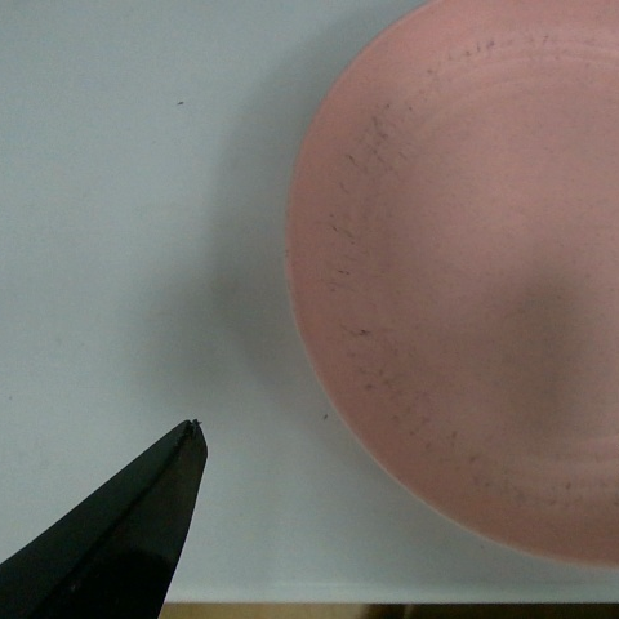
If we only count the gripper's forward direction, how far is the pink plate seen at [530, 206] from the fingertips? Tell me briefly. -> 13.0 cm more.
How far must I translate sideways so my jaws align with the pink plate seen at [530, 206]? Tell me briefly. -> 6.3 cm to the right, approximately.
